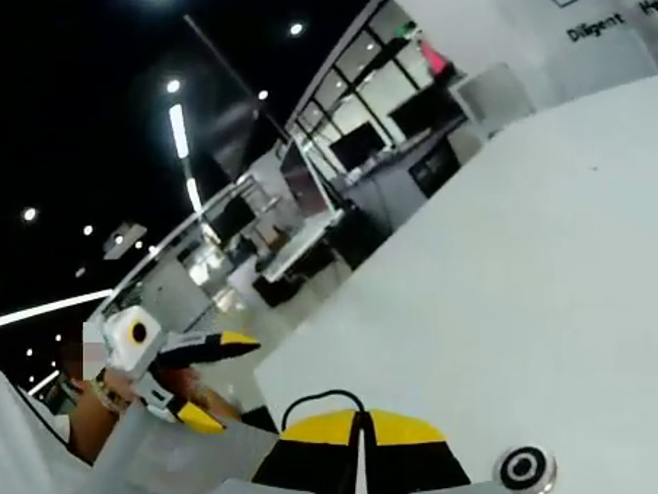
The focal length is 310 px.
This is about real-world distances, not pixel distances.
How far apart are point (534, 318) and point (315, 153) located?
5.296 metres

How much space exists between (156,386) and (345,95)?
4.437 m

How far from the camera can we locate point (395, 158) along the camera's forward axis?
2.326m

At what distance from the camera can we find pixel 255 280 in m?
3.872

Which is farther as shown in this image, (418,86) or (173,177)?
(173,177)

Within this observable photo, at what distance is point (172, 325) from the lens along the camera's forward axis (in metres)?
4.745

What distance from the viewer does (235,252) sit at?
3976mm

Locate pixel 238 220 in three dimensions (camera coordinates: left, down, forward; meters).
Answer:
(1.101, -0.318, 3.597)

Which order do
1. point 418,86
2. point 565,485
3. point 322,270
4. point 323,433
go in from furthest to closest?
point 322,270 > point 418,86 > point 565,485 > point 323,433

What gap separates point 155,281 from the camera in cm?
473.1

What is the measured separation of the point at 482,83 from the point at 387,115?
2.436 m

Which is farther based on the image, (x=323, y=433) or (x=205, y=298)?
(x=205, y=298)

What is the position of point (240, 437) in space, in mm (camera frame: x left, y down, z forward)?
(118, 238, 325)

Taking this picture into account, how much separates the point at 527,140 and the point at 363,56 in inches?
135.99

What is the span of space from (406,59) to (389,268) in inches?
133.15

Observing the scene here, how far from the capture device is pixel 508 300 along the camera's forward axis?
0.290 metres

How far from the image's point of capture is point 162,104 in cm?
267.5

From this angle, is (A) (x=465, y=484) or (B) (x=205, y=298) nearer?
(A) (x=465, y=484)

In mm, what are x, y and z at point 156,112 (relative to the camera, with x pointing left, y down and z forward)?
(1888, -1439, 2717)

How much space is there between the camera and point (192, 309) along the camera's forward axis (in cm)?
486.4

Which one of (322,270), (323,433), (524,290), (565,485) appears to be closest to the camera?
(323,433)

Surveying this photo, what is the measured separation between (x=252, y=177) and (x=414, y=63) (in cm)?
304.0

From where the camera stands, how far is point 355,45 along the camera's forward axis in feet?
10.876
